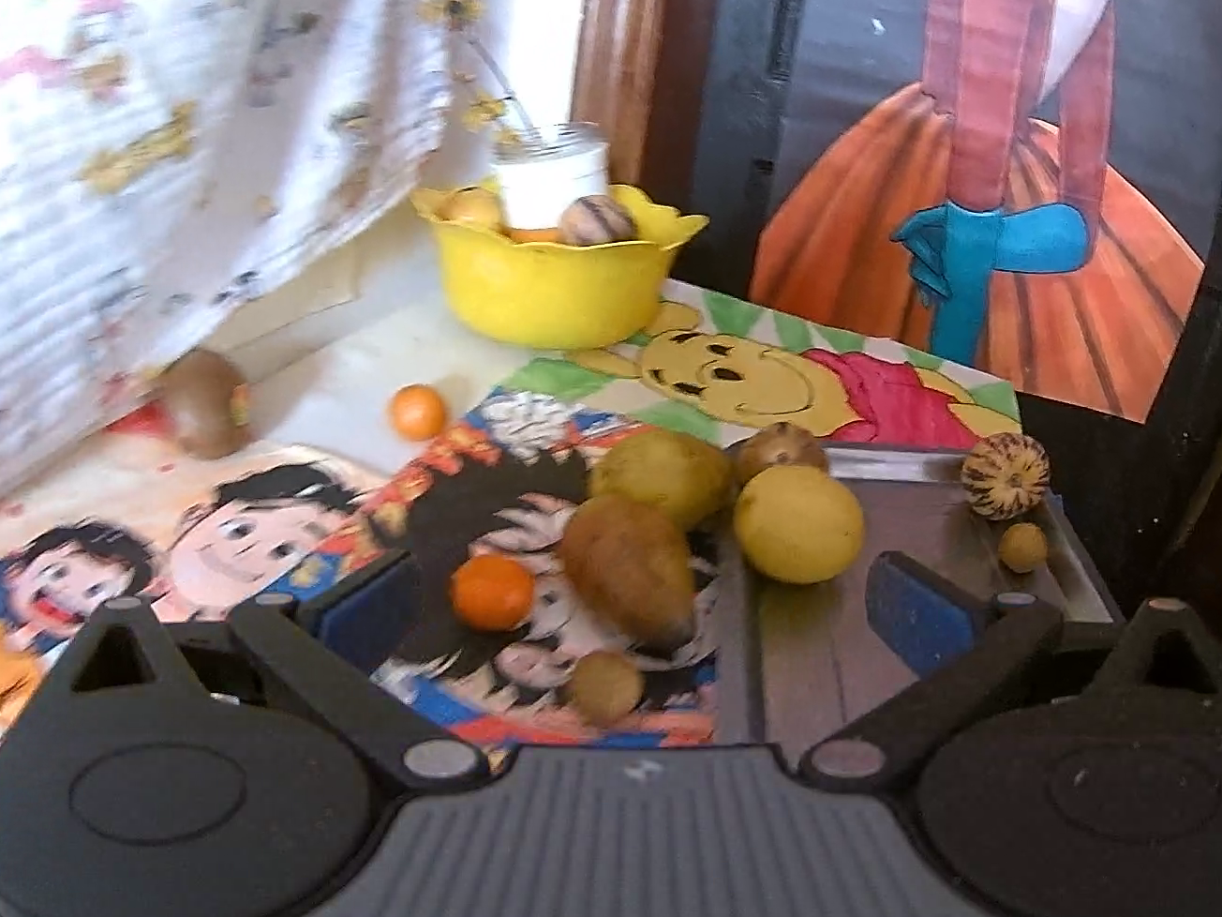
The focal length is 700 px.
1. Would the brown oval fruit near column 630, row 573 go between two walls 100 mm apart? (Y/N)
Y
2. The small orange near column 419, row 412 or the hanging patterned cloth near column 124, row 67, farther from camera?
small orange
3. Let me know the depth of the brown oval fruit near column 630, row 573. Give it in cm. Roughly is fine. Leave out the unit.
26
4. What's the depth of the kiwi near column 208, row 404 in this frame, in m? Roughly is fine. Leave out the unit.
0.32
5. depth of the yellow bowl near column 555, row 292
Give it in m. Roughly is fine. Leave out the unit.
0.46
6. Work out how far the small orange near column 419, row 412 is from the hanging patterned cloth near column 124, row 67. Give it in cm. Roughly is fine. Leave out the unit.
24
